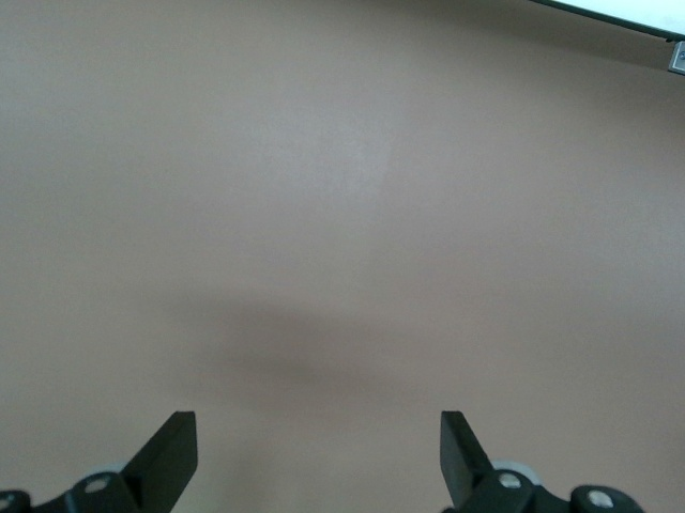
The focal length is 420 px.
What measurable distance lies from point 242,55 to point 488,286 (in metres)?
0.504

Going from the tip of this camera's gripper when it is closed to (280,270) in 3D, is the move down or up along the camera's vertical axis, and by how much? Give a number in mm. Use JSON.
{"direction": "up", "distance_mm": 47}

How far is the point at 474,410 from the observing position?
66.2cm

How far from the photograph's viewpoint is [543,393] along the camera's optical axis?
663 mm

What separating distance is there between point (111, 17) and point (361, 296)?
538 mm

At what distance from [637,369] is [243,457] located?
0.649 metres

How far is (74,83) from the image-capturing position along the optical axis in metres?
0.591

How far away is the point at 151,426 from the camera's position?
2.113 feet

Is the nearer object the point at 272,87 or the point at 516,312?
the point at 272,87

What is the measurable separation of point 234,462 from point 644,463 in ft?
2.207

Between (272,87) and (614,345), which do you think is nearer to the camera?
(272,87)

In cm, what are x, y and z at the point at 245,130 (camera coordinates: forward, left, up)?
(60.6, 14.7, 19.1)

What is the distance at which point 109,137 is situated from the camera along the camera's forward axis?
23.63 inches

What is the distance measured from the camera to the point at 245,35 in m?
0.592

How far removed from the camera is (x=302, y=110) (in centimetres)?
60.6

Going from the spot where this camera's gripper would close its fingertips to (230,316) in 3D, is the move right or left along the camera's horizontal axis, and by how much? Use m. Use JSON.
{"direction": "left", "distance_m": 0.165}

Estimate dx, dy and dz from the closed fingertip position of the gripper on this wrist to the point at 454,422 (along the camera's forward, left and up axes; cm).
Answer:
(-2.5, -4.7, 0.8)

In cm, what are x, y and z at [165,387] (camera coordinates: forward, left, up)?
(64.0, 28.0, -19.6)

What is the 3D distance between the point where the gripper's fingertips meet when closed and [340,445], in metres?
0.547

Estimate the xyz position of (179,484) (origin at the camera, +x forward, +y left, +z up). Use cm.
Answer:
(13.3, 5.4, -7.2)

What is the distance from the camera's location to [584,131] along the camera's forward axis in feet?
2.046

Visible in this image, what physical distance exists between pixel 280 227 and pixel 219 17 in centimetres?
31.1

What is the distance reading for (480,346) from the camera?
0.652 meters

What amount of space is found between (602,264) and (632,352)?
154 millimetres

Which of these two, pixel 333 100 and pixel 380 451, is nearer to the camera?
pixel 333 100
